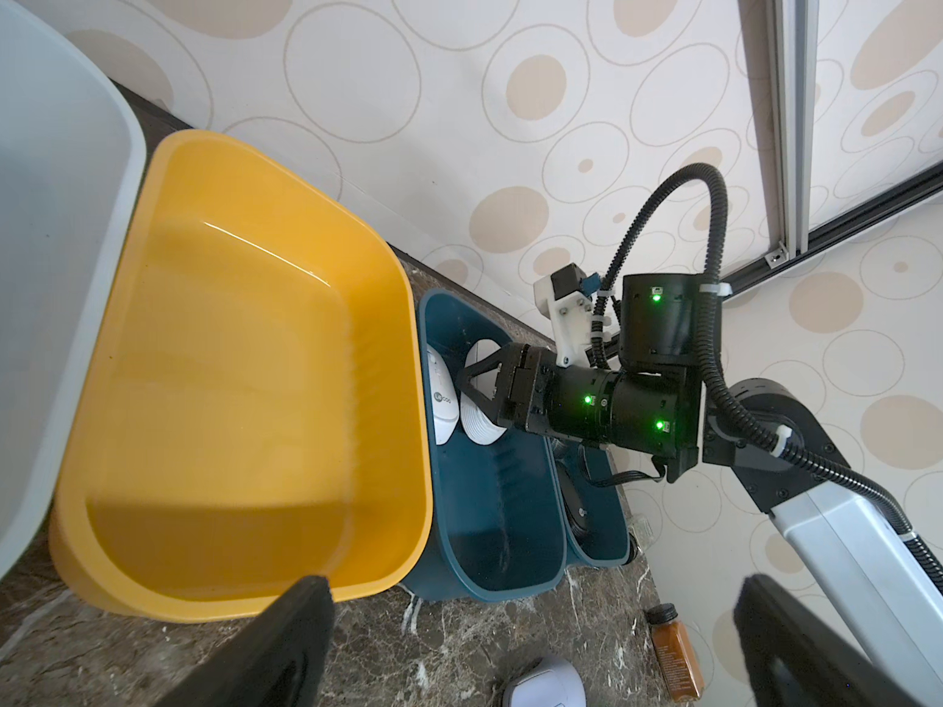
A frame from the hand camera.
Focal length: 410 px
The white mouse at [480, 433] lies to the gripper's left.
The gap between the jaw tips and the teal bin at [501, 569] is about 31.0 cm.
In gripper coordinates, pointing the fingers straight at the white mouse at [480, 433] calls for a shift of 4.9 cm left and 14.6 cm down.
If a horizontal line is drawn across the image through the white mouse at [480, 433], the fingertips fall below it.
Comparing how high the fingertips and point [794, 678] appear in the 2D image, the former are higher.
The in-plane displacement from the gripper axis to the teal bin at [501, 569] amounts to 2.7 cm left and 24.0 cm down.
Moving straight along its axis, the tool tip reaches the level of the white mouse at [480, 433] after 26.3 cm.
